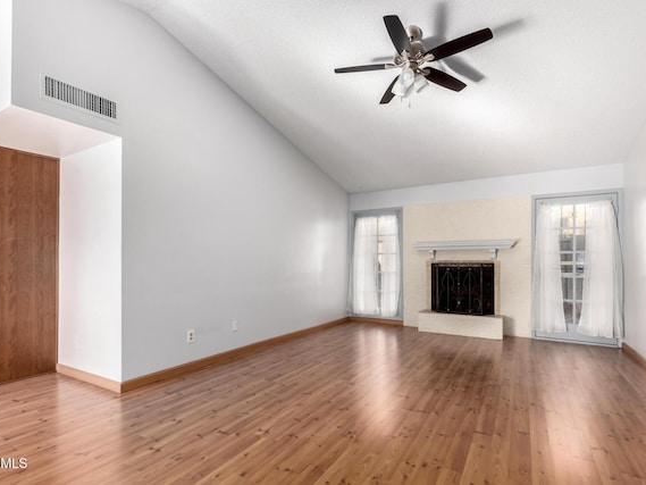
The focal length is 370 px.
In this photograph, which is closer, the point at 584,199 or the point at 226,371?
the point at 226,371

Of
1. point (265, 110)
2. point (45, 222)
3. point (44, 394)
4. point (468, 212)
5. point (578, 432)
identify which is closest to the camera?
point (578, 432)

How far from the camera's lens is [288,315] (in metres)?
5.61

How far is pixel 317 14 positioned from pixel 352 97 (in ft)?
3.79

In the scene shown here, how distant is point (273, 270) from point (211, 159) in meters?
1.79

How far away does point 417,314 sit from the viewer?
6.73m

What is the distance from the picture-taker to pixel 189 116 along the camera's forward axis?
162 inches

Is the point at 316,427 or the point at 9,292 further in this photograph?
the point at 9,292

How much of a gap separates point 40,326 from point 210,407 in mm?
2313

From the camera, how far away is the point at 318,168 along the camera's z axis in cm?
651

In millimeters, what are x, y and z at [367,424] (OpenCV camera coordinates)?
(329, 1363, 2770)

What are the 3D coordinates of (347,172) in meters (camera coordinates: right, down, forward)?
(0.43, -1.25, 6.52)

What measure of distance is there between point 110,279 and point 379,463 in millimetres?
2881

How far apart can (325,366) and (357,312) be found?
3.14 m

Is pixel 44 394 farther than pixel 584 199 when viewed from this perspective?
No

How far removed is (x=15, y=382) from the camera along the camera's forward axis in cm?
360

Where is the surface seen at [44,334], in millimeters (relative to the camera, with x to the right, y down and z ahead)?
(-3032, 1001, 3890)

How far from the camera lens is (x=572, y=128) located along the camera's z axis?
15.0 ft

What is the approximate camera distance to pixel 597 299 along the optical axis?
5.29 metres

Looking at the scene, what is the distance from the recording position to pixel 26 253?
12.4 feet

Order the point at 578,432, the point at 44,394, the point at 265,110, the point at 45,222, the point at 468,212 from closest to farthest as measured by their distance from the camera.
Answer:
the point at 578,432
the point at 44,394
the point at 45,222
the point at 265,110
the point at 468,212

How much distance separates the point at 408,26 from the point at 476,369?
357cm

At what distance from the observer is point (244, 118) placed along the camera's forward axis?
489cm
